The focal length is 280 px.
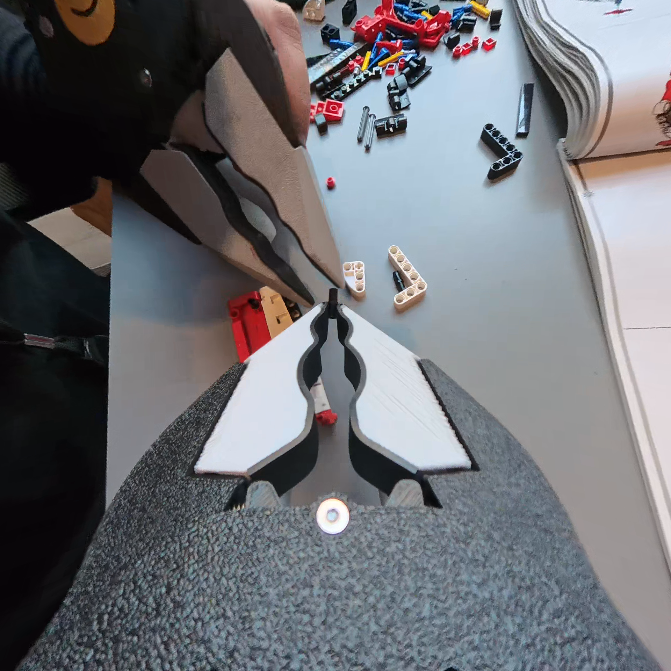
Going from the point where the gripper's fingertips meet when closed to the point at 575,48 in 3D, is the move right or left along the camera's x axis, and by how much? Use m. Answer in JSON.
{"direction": "right", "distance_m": 0.150}

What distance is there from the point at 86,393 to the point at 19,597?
123mm

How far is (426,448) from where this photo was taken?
6.8 cm

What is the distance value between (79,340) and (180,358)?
3.03 inches

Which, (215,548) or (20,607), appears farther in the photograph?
(20,607)

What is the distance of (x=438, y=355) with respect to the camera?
17.4 centimetres

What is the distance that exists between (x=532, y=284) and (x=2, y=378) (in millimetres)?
328

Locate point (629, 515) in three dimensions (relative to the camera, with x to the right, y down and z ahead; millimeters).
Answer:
(142, 87, 136)

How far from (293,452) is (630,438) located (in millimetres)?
182

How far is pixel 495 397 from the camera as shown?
0.161 m

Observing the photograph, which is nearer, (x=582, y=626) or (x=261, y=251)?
(x=582, y=626)

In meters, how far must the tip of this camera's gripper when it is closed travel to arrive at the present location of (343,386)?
0.053

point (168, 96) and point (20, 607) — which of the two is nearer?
point (168, 96)

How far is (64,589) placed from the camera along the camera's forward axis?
0.194m

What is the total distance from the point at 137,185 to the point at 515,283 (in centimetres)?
21.7

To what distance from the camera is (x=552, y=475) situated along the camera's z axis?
146 mm

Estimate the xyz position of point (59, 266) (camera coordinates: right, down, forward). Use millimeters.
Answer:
(-227, -57, 231)

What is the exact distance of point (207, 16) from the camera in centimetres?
10.3

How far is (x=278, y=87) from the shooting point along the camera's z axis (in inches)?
4.28

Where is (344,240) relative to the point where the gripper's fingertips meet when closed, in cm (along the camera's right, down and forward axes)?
(0.7, -5.7, 5.6)

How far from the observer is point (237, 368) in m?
0.093

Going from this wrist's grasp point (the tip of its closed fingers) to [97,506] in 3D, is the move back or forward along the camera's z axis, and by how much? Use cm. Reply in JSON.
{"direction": "forward", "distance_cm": 4.3}

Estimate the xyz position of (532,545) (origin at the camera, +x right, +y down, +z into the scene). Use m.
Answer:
(0.036, 0.038, 0.051)

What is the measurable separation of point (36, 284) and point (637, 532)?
0.391 metres

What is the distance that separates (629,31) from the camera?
17.2 centimetres

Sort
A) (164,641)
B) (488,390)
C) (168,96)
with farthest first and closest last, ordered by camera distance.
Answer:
(488,390) > (168,96) > (164,641)

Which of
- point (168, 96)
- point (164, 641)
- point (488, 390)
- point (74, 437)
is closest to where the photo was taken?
point (164, 641)
